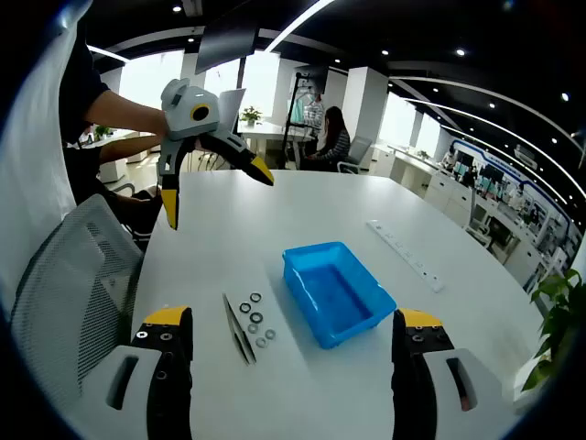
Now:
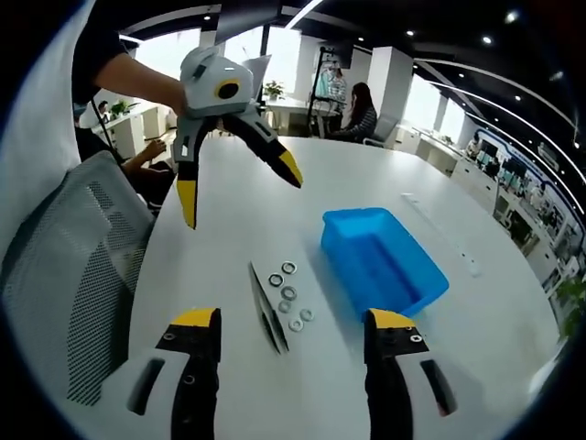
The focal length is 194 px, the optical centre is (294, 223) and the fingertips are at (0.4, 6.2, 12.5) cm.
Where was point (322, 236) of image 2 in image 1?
[284, 271]
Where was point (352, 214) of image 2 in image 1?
[308, 251]
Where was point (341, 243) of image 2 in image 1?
[297, 277]
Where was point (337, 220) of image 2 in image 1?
[295, 257]
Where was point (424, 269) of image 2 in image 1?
[374, 294]
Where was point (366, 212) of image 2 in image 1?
[323, 246]
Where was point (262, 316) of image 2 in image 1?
[234, 336]
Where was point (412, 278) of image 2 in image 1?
[365, 301]
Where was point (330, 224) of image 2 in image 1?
[288, 261]
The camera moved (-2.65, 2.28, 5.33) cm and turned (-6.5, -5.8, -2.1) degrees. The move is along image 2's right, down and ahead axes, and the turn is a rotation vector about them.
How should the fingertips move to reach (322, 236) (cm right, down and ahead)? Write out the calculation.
Same point in image 1: (284, 271)
Lens distortion: small
With the camera's turn undone = (284, 271) rotated by (6.5, 5.8, 2.1) degrees = (302, 248)
Shift in x = 302 - 322 = -20 px
Pixels from centre = 302 - 294 = 8 px
Depth = (focal length · move right - pixels from centre · move ahead) / shift = (194 · (-2.65) - 8 · 5.33) / (-20) = (-514.1 - 42.64) / (-20) = -556.74 / (-20) = 27.8 cm
Right of the camera = (x - centre x) · depth / focal length = (322 - 294) · 27.8 / 194 = 4.0 cm
Down from the camera = (y - centre y) · depth / focal length = (236 - 223) · 27.8 / 194 = 1.9 cm
Offset = (right, down, depth) - fingertips = (4.0, 1.9, 27.8) - (0.4, 6.2, 12.5) = (3.6, -4.3, 15.3) cm
Between the fingers? no
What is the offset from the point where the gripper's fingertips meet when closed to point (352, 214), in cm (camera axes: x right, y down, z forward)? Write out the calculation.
Same point in image 1: (308, 251)
Lens distortion: small
With the camera's turn undone = (308, 251) rotated by (6.5, 5.8, 2.1) degrees = (327, 230)
Shift in x = 327 - 352 = -25 px
Pixels from centre = 327 - 294 = 33 px
Depth = (focal length · move right - pixels from centre · move ahead) / shift = (194 · (-2.65) - 33 · 5.33) / (-25) = (-514.1 - 175.89) / (-25) = -689.99 / (-25) = 27.6 cm
Right of the camera ≈ 8.5 cm
Down from the camera ≈ -1.3 cm
Offset = (right, down, depth) - fingertips = (8.5, -1.3, 27.6) - (0.4, 6.2, 12.5) = (8.1, -7.5, 15.1) cm
Between the fingers? no
